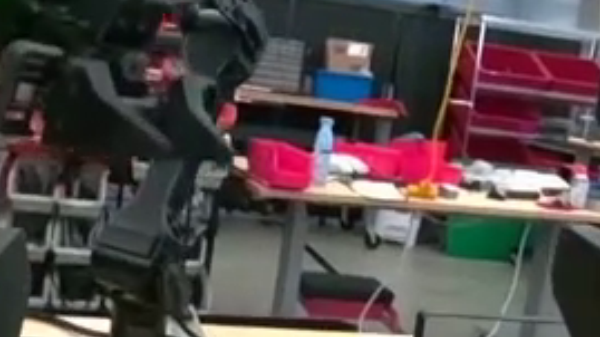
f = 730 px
> which is nearer, the spot at pixel (293, 304) or the spot at pixel (79, 50)
The spot at pixel (79, 50).
> I'm trying to figure out if the spot at pixel (514, 304) or the spot at pixel (433, 39) is closer to the camera. Which?
The spot at pixel (514, 304).
> Answer this for the image: the spot at pixel (494, 76) closer to the camera than the spot at pixel (39, 268)?
No.
> The spot at pixel (255, 253) — depth, in centimeters? No need to be exact.
380 cm.
> Between the spot at pixel (39, 268) and the spot at pixel (293, 304), how far is it, in centimeters? No need to be exact.
96 cm.
